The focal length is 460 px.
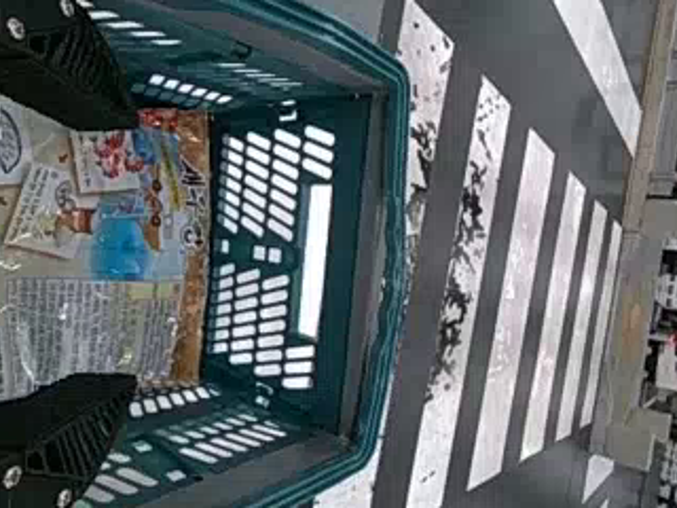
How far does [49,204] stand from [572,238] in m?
4.19

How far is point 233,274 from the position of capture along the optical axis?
29.8 centimetres

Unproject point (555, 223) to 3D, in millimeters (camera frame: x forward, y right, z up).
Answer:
(3502, 1592, 228)

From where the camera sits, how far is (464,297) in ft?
8.08

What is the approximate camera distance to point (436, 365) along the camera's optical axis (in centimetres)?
230.1

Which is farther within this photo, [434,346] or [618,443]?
[618,443]

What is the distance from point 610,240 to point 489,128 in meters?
3.33

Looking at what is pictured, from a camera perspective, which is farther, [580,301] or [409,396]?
[580,301]

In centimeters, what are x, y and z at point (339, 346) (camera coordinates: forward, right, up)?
(24.3, 0.0, -4.9)

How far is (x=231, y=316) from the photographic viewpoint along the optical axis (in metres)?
0.30

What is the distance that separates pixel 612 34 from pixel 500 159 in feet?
8.20

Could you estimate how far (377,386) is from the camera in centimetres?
23.0

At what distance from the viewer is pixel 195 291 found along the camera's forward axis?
28.0 centimetres

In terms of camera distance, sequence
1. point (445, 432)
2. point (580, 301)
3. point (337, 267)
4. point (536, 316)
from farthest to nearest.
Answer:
point (580, 301), point (536, 316), point (445, 432), point (337, 267)

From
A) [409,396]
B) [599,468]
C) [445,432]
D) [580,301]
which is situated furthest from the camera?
[599,468]

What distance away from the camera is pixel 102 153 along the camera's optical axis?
22.8 cm

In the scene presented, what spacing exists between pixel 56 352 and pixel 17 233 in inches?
2.45

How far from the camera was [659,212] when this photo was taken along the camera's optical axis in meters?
5.50

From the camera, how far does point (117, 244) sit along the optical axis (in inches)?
9.30

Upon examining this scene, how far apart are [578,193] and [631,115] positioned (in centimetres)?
195.8

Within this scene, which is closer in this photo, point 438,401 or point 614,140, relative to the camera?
point 438,401

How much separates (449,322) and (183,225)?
221.5cm

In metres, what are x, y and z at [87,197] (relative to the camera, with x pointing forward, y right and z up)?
(0.223, -0.127, 0.029)
